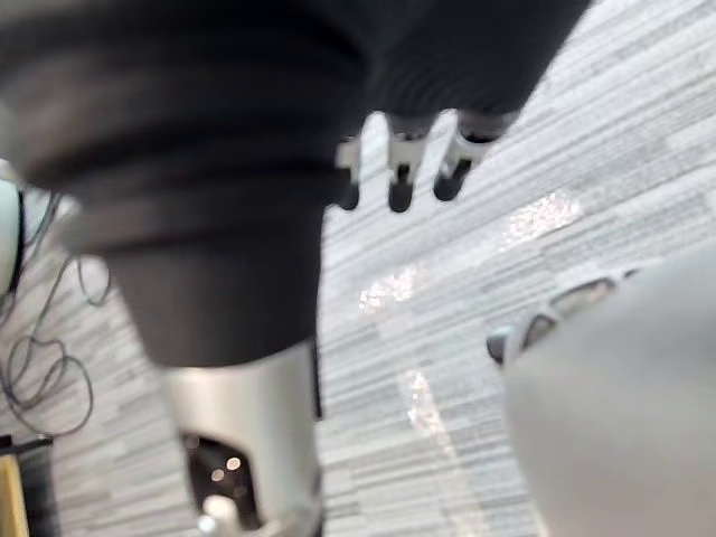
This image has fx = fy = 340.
Looking at pixel (331, 215) and pixel (126, 358), the camera sits closer to pixel (331, 215).
Looking through the camera, pixel (496, 446) is about 59.2 centimeters away.
A string stretched from pixel (171, 28) to pixel (331, 215) would measure 75.4 centimeters.
The estimated depth of pixel (690, 75) from the camera is 51.1 centimeters.
Pixel (171, 28) has a depth from the camera of 3.7 centimeters.
The camera sees pixel (449, 313) at a depth of 64.7 centimeters.
